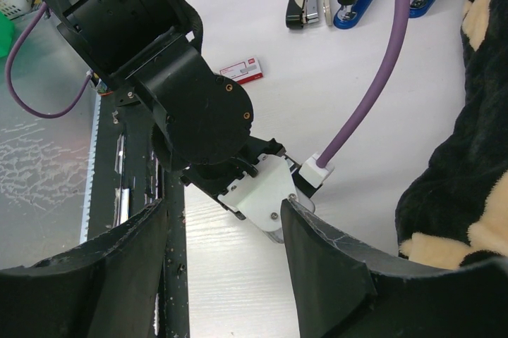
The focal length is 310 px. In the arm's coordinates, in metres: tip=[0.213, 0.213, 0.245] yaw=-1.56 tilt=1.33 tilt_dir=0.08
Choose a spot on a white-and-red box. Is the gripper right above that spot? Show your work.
White-and-red box: pixel (244, 72)
Where the gripper would land: (279, 266)
Offset right in the picture ≈ -0.033 m
Offset up in the picture ≈ 0.289 m
Picture right, in the arm's axes = (cos(yaw), sin(yaw)) = (cos(-1.56), sin(-1.56)) = (0.011, -1.000)
Picture up, in the arm's axes = (-sin(yaw), cos(yaw)) = (1.000, 0.011)
Move = offset right × picture right + offset up × picture up = -0.033 × (0.011, -1.000) + 0.289 × (1.000, 0.011) = (0.289, 0.036) m
Target = tip + move = (0.213, 0.213) + (0.289, 0.036) = (0.502, 0.249) m
Length of the move = √(0.289² + 0.036²) = 0.291 m
Lined up (within 0.02 m)? 0.291 ≥ 0.02, so no
